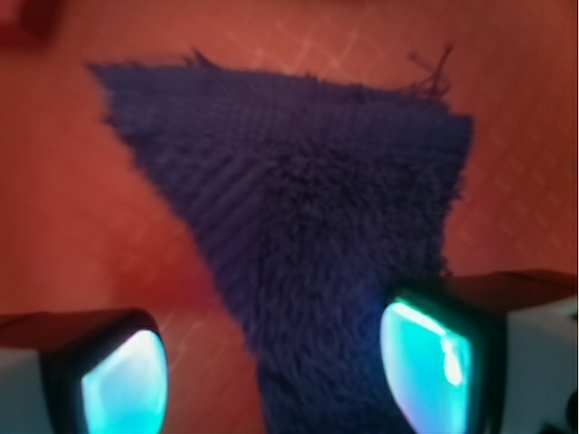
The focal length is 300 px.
- camera to pixel (287, 322) distance pls
No need to be exact.
- Roughly 0.08m
- Looking at this photo, what's the depth of pixel (452, 237)? No need to be exact.
- Roughly 0.08m
- How much distance separates the camera from pixel (335, 231)? No need to be exact.
- Roughly 0.07m
- So how far away from us is pixel (275, 322) in this picture? No need to be exact.
- Roughly 0.08m
- Estimate how far from the lens pixel (203, 127) is. No need to be exact.
- Roughly 0.07m
- Estimate how far from the lens pixel (96, 274) is. No need to be exact.
- Roughly 0.08m
